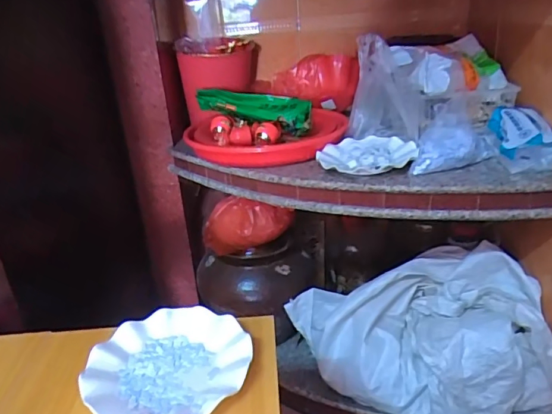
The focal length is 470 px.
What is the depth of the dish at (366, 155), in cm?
89.2
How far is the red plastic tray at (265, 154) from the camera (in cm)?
103.4
